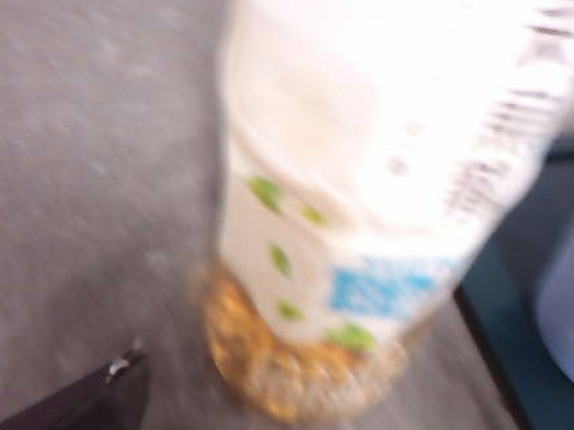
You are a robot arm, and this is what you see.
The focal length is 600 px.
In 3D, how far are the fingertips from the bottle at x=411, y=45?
6.9 cm
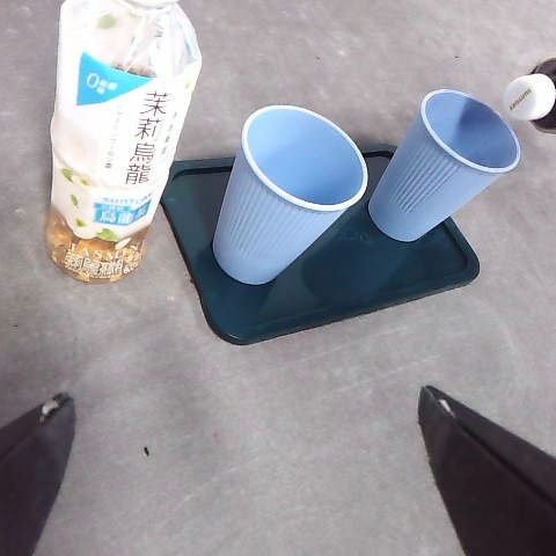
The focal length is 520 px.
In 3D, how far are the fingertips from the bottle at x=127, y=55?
17.5 cm
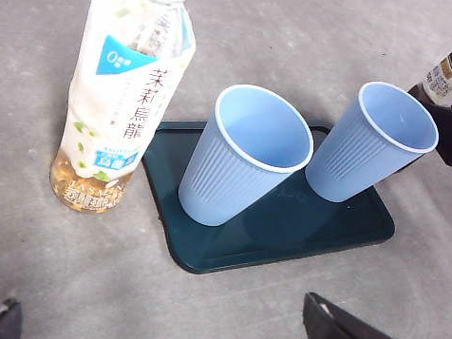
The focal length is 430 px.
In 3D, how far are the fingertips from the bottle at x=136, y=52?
15.4 cm
